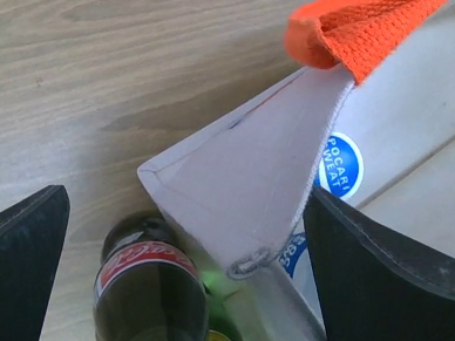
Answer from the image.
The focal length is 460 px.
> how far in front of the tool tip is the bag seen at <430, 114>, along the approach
Roughly 19.7cm.
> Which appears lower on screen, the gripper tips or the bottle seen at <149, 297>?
In the frame, the bottle seen at <149, 297> appears lower than the gripper tips.
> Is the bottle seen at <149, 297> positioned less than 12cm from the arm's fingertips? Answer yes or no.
yes
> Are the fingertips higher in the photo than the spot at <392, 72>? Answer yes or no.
No.
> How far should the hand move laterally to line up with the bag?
About 21.0cm right.
